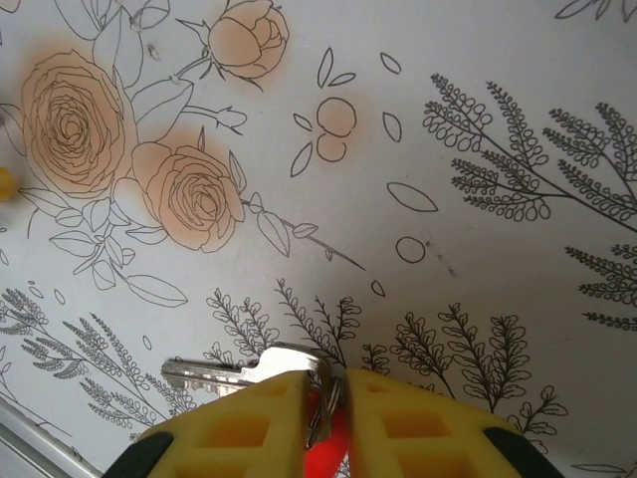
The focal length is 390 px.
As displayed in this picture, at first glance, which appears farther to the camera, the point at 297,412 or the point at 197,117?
the point at 197,117

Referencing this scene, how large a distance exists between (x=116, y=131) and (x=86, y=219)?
0.094 feet

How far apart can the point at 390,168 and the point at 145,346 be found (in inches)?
3.50

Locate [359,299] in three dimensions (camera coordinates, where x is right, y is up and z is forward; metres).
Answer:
(0.009, -0.014, 0.090)

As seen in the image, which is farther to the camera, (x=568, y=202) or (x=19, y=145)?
(x=19, y=145)

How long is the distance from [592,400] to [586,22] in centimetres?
7.2

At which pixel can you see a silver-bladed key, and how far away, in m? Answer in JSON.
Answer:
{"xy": [229, 374], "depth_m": 0.107}

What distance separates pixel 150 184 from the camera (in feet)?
0.33

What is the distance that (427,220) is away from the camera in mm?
81

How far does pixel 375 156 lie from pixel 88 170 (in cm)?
8.0

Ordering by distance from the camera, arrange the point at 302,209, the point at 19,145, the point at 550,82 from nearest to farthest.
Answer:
the point at 550,82
the point at 302,209
the point at 19,145

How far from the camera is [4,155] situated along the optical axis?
0.379ft

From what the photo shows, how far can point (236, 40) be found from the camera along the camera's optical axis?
85 mm

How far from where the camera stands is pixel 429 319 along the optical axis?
86 mm

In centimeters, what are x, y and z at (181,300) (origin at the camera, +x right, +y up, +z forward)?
(-3.9, -1.7, 10.7)

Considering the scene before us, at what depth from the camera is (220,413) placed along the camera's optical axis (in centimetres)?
7.0

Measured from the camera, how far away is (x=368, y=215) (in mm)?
85

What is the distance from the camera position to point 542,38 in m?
0.07
